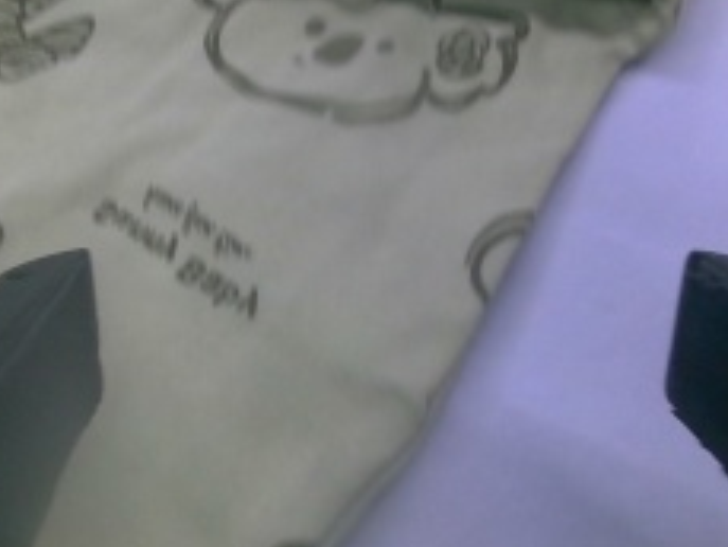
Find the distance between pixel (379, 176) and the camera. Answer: ~0.161 m
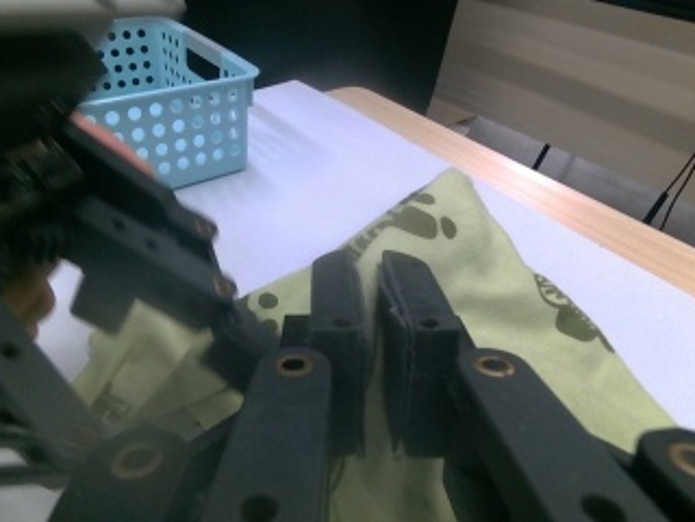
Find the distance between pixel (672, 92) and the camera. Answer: ~1.171 m
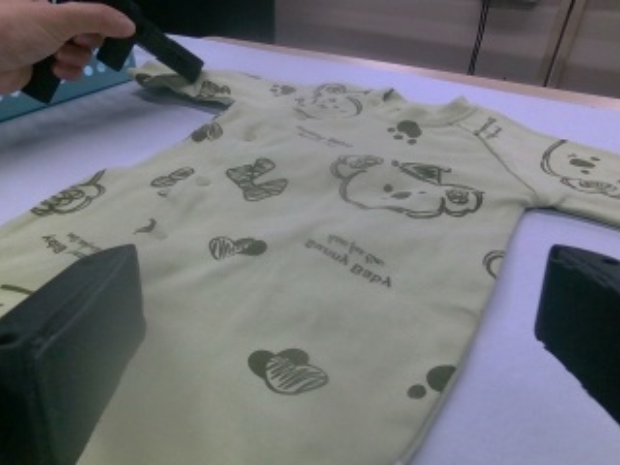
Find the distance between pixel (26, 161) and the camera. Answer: ~0.316 m
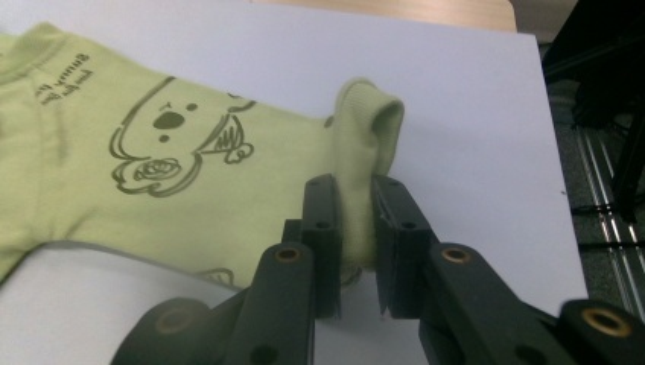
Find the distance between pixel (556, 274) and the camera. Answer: ~0.130 m
